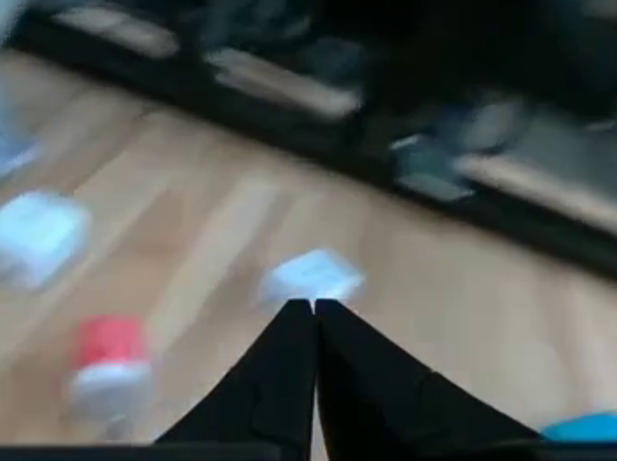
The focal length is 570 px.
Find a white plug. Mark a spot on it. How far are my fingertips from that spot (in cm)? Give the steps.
Where the fingertips would meet: pixel (327, 329), depth ≈ 10.9 cm
White plug: pixel (32, 236), depth ≈ 28.3 cm
Forward = object depth − fingertip depth = 28.3 − 10.9 = 17.4 cm
Right of the fingertips ≈ -13.0 cm
Down from the fingertips ≈ -1.6 cm
Straight-line distance = √(forward² + right² + down²) = √(17.4² + (-13.0)² + (-1.6)²) = 21.8 cm
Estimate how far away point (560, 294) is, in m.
0.433
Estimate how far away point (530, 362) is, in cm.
35.5
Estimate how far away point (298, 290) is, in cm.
31.5
